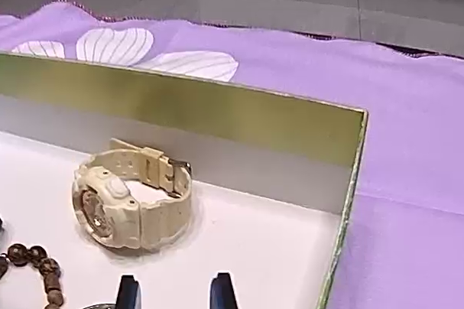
The width of the cream watch is 6.2 centimeters.
From the cream watch @ <110, 213> to the box @ <4, 126> it is 15.3 centimeters.
